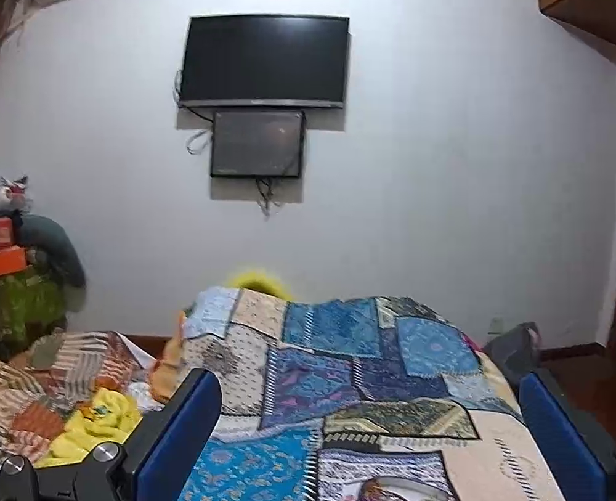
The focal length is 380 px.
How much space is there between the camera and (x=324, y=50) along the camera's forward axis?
150.7 centimetres

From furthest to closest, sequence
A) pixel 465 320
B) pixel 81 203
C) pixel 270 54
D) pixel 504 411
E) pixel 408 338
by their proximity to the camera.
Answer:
pixel 465 320
pixel 81 203
pixel 270 54
pixel 408 338
pixel 504 411

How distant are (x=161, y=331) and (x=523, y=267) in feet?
6.223

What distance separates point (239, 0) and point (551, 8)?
1.631 m

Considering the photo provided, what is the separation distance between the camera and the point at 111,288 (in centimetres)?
171.2

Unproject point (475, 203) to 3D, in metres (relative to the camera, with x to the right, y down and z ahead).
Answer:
(0.807, -0.236, 1.704)

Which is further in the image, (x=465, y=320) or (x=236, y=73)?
(x=465, y=320)

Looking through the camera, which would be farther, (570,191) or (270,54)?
(570,191)

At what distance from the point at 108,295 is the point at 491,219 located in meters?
1.952

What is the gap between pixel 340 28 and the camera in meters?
1.489

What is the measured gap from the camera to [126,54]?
5.048 feet

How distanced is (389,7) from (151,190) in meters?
1.411

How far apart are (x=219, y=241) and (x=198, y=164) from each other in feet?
1.178

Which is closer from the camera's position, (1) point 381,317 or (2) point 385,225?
(1) point 381,317

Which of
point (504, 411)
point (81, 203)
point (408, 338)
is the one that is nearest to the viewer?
point (504, 411)

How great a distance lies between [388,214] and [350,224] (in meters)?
0.182

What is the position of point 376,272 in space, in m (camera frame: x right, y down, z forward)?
(0.318, 0.100, 1.753)

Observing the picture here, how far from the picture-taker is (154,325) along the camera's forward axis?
1752mm

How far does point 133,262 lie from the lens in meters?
1.697

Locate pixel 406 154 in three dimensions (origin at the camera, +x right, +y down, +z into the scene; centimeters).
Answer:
(44.0, -44.2, 165.7)

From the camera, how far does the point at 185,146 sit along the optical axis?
162.6 cm

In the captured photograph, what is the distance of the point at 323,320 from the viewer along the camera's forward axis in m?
1.011

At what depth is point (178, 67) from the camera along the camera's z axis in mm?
1562
